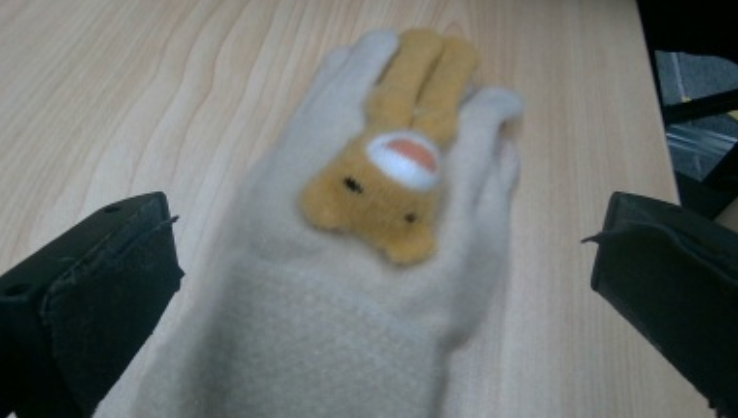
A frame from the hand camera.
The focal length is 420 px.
[request] From where this photo was taken, how far away is the glove located at x=363, y=302?
1) 165 mm
2) 111 mm
[reply] 2
[request] Give the 3D distance separating the spot at x=217, y=14 and the glove located at x=363, y=302.
1) 190 mm
2) 276 mm
3) 131 mm
[reply] 1
[request] So how far away from us is the spot at x=644, y=51 in this picture?
1) 482 mm
2) 261 mm
[reply] 2
[request] For the spot at x=378, y=22 and the spot at x=553, y=159, which is farther from the camera?
1) the spot at x=378, y=22
2) the spot at x=553, y=159
[reply] 1
[request] camera to the spot at x=217, y=14 distance pls
1) 225 mm
2) 383 mm
[reply] 1
[request] The spot at x=200, y=18 is how far from the camera?
1) 221 mm
2) 109 mm
[reply] 1
[request] the spot at x=686, y=271 further than 140 mm from cam
1) No
2) Yes
[reply] 1
